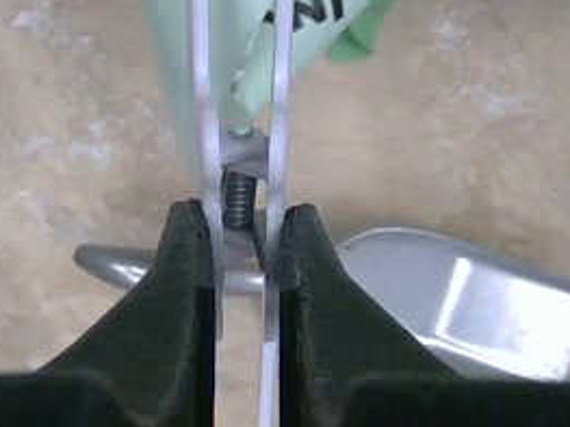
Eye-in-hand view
Find the depth of pixel 11,308.
~0.400 m

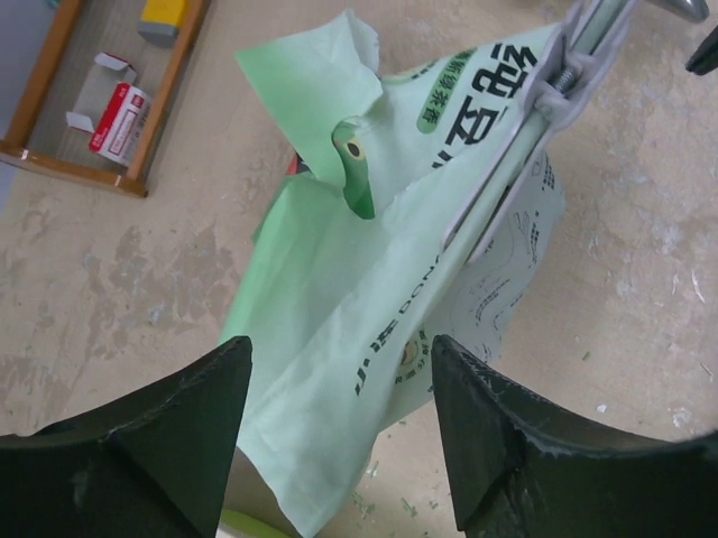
Find the depth of pixel 664,35.
~0.312 m

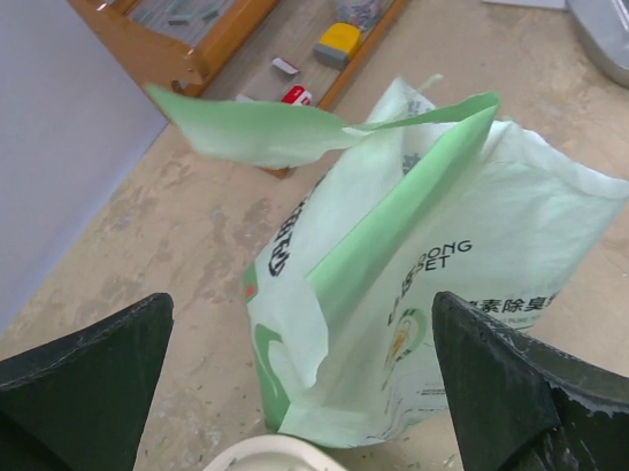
Find the depth of pixel 316,375.
~0.180 m

